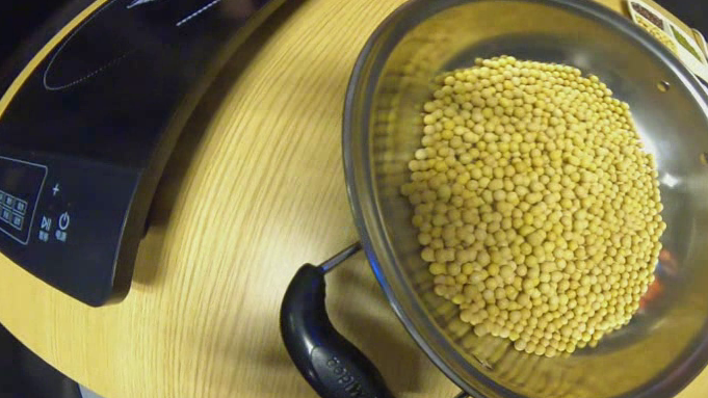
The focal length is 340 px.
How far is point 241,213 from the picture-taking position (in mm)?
167

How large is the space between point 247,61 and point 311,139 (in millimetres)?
77

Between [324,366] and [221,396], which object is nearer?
[324,366]

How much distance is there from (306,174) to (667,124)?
27.8 centimetres

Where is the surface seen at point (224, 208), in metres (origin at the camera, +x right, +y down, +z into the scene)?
(-0.069, 0.002, 0.167)

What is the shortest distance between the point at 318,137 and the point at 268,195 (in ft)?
0.141

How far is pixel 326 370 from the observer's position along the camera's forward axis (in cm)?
8.8

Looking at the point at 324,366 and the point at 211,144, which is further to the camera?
the point at 211,144

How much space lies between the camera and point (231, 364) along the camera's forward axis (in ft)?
0.501

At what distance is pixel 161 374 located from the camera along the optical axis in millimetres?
148

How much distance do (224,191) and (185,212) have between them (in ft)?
0.084

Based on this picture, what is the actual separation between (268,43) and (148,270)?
16.5 cm

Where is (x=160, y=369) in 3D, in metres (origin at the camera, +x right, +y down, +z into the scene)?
(-0.125, 0.102, 0.149)

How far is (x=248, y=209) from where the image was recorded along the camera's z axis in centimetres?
16.7

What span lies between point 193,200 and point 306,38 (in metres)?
0.126

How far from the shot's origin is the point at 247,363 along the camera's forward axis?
0.153m

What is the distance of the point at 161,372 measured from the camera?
14.9 cm

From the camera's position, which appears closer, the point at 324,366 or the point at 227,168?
the point at 324,366

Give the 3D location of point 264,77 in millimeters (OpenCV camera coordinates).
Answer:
(-56, -84, 180)

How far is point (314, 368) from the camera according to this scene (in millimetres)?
89

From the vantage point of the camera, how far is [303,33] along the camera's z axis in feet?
0.613
